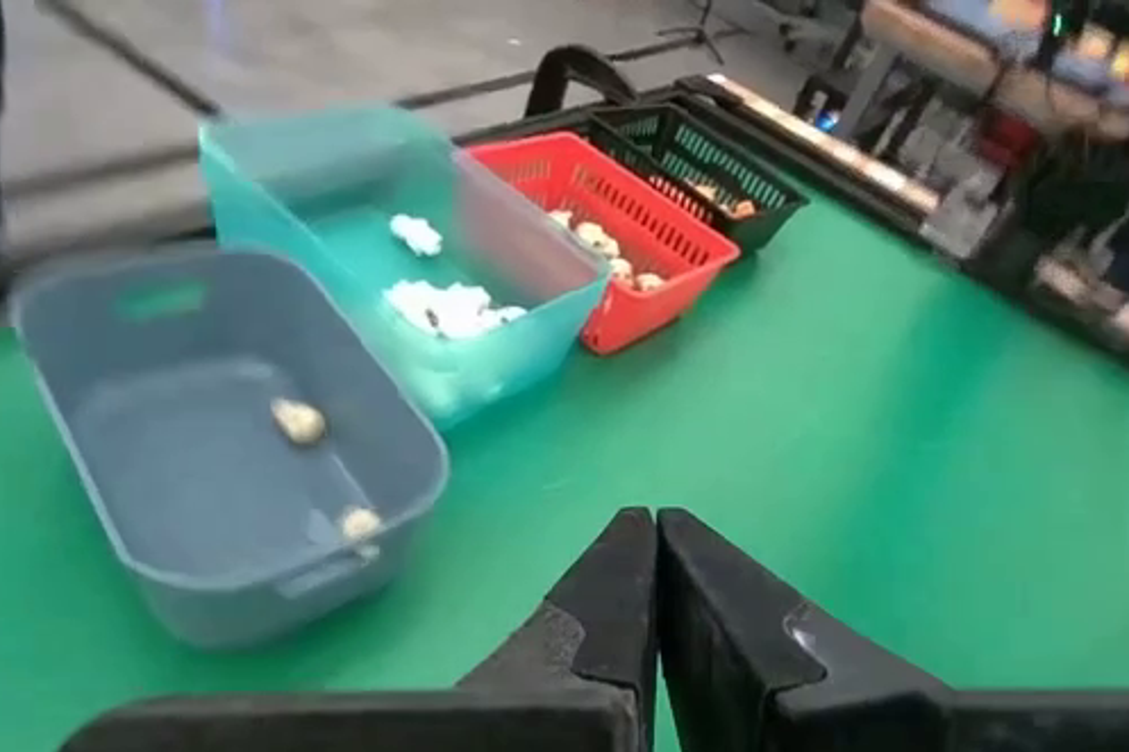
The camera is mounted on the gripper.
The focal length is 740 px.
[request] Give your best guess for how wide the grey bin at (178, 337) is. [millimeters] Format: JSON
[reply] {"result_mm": 113}
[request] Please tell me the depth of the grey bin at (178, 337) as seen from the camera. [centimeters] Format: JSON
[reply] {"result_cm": 30.5}
